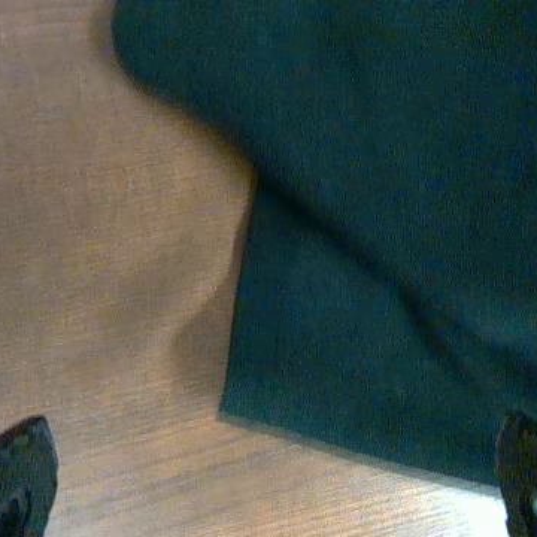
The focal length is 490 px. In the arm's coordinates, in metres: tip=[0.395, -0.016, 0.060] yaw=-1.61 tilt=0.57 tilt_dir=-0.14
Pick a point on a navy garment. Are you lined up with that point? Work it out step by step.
Navy garment: at (497, 143)
Spot straight below the gripper: (261, 392)
Offset right in the image ≈ 0.087 m
Offset up in the image ≈ 0.090 m
Image right, in the arm's axes = (cos(yaw), sin(yaw)) = (cos(-1.61), sin(-1.61)) = (-0.039, -0.999)
Image up, in the arm's axes = (-sin(yaw), cos(yaw)) = (0.999, -0.039)
Move = offset right × image right + offset up × image up = 0.087 × (-0.039, -0.999) + 0.090 × (0.999, -0.039) = (0.087, -0.090) m
New position = tip + move = (0.395, -0.016) + (0.087, -0.090) = (0.482, -0.106) m
Length of the move = √(0.087² + (-0.090)²) = 0.125 m
Lined up (within 0.02 m)? 0.125 ≥ 0.02, so no
